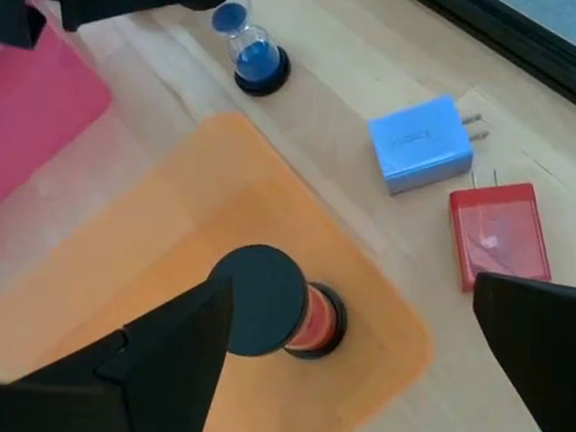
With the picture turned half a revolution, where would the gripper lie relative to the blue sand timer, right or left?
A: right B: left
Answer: B
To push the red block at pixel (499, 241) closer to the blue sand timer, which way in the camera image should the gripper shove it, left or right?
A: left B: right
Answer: A
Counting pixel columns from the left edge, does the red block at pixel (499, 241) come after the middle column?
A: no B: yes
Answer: B
